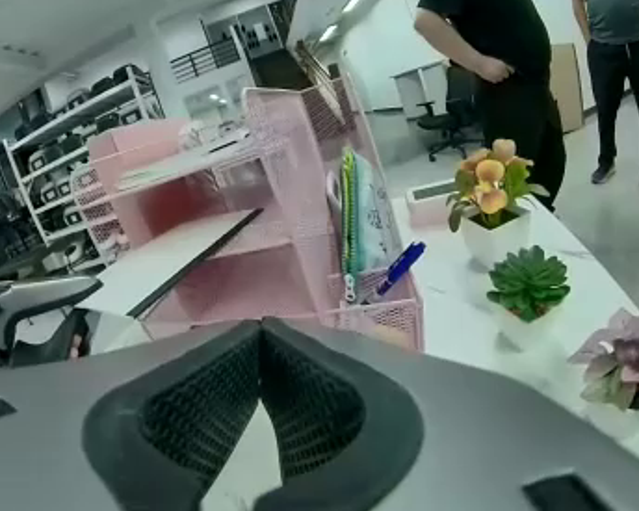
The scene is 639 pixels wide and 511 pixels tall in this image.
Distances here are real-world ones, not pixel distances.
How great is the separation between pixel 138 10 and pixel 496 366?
383.7 centimetres

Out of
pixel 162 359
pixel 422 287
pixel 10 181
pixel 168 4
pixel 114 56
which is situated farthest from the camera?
pixel 10 181

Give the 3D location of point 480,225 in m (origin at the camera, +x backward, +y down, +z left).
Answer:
(-0.337, -0.029, -0.200)

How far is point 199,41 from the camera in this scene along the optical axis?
10.674 feet

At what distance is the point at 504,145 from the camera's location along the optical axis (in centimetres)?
30.7

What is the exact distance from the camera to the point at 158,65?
7.476ft

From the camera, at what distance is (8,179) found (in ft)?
9.47

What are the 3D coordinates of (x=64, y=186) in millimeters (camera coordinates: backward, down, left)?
(-2445, -652, 3035)

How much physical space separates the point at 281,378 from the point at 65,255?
3.82m

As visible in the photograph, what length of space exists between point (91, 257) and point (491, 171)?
12.428ft

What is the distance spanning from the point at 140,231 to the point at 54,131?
3.52 m

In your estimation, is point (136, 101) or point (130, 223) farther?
point (136, 101)

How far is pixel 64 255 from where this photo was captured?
8.444 feet

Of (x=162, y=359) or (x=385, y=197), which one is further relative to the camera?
(x=385, y=197)

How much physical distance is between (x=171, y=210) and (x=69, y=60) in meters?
3.81

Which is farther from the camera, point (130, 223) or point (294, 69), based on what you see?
point (294, 69)

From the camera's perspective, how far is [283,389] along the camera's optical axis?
0.10 m

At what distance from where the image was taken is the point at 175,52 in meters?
3.24

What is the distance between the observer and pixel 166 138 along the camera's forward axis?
16.40 inches

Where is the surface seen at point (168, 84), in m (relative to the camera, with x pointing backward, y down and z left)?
(-2.401, -1.845, 1.658)

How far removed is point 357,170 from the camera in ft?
1.03

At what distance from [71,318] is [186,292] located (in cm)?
25.7

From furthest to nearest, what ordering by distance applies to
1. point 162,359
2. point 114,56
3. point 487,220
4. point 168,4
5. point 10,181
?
point 10,181, point 114,56, point 168,4, point 487,220, point 162,359
